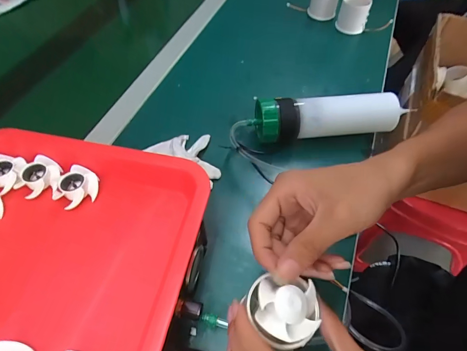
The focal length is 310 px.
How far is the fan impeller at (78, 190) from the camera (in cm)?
31.2
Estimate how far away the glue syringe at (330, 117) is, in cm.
42.9
